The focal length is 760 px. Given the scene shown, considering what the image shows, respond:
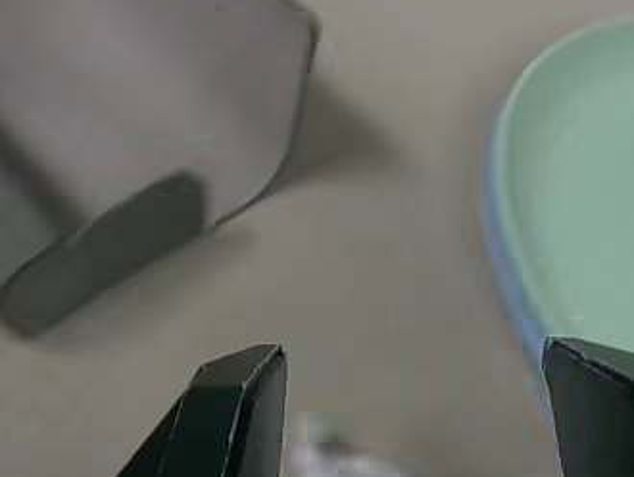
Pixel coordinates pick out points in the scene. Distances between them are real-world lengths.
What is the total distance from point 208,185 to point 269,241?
23 millimetres

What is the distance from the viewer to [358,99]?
23.9 cm

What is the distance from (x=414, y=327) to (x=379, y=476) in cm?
4.1

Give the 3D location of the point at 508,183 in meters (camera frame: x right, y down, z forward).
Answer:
(0.049, -0.014, 0.196)

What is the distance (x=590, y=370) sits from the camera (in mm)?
88

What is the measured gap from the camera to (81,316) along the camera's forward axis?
0.597 feet

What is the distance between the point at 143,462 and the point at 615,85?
0.208 m

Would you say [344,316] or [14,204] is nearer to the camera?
[14,204]

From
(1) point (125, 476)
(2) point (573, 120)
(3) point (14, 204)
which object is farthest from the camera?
(2) point (573, 120)

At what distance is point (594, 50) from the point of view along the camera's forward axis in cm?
22.7

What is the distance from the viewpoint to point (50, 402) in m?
0.169

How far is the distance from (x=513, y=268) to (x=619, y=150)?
0.264 ft

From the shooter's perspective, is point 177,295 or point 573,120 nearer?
point 177,295

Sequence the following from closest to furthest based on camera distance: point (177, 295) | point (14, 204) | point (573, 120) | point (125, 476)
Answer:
point (125, 476) → point (14, 204) → point (177, 295) → point (573, 120)

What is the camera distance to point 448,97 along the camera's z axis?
9.73 inches

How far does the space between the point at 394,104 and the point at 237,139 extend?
0.054 metres

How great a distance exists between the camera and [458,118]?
0.795 feet

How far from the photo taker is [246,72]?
7.97 inches

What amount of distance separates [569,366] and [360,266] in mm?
108

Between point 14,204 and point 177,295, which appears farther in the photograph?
point 177,295

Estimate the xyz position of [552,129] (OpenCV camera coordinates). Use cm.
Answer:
(6.9, -3.2, 22.3)

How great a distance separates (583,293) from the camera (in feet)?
0.653

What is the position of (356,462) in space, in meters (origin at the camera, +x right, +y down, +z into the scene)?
(0.009, 0.051, 0.170)
